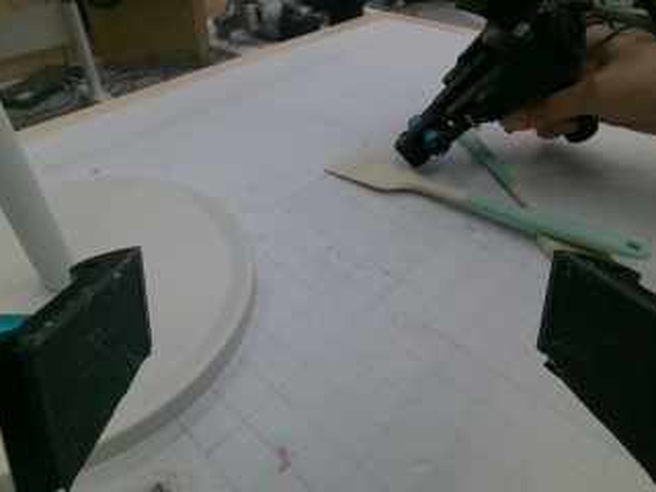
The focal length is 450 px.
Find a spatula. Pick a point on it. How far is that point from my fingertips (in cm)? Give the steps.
Where the fingertips would meet: at (337, 274), depth ≈ 11.4 cm
Spatula: at (376, 171), depth ≈ 34.0 cm
Forward = object depth − fingertip depth = 34.0 − 11.4 = 22.6 cm
Right of the fingertips ≈ 4.9 cm
Down from the fingertips ≈ -6.4 cm
Total distance = √(forward² + right² + down²) = √(22.6² + 4.9² + (-6.4)²) = 24.0 cm
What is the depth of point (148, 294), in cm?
23.4
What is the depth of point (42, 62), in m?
2.151
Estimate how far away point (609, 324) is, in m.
0.077
